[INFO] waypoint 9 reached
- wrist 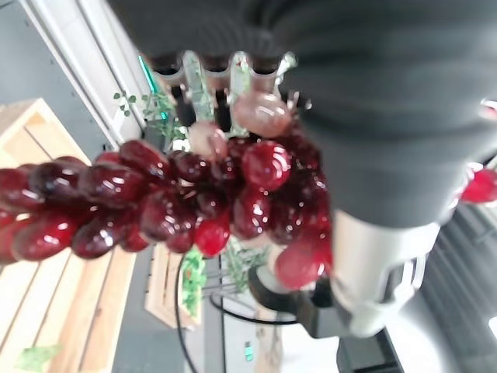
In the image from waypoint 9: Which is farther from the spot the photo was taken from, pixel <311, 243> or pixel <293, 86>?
pixel <311, 243>
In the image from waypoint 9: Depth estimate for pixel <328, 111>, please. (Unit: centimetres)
6.4
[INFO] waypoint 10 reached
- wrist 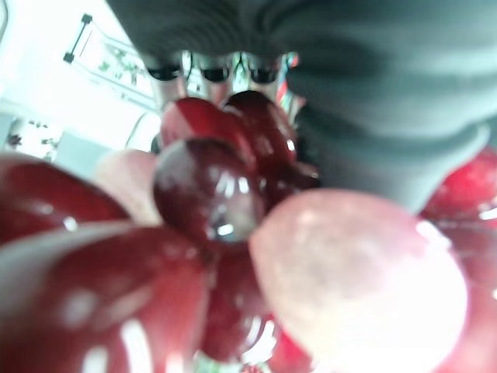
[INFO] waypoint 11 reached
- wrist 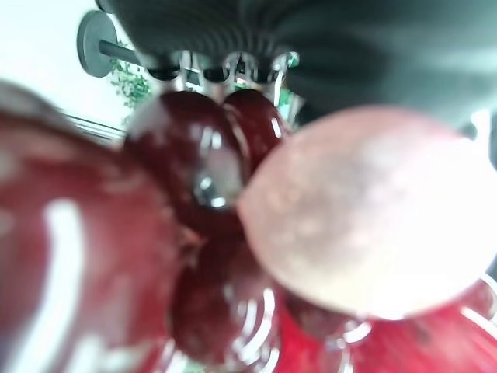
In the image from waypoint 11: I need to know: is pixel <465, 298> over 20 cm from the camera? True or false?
false
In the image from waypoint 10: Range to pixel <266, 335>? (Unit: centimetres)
7.6
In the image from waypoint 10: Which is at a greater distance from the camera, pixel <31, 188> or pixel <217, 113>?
pixel <217, 113>
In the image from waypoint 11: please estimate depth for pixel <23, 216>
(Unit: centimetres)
5.6
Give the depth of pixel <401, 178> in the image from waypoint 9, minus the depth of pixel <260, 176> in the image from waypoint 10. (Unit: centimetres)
-3.0
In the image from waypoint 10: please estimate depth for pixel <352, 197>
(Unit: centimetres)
7.6
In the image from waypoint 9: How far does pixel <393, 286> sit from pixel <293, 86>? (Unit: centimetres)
7.5
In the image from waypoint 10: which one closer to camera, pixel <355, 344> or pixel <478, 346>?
pixel <355, 344>
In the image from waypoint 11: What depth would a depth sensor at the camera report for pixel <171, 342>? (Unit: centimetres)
7.5
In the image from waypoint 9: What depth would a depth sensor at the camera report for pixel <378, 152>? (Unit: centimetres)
6.1
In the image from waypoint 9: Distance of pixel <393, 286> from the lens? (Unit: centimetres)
8.7
